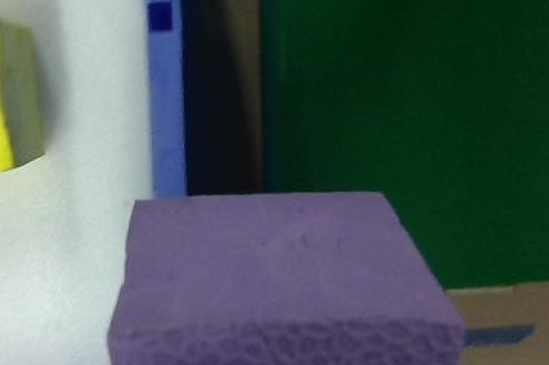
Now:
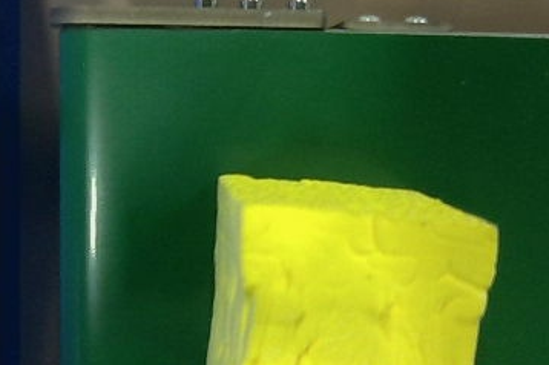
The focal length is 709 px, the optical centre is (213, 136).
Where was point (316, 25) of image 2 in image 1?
out of view
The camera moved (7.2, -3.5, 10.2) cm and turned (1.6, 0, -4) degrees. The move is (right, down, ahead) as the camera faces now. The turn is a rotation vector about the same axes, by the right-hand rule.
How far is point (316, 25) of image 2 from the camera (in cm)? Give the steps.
Same point in image 1: out of view, so can't triangulate
Depth by eye ≈ 20.5 cm
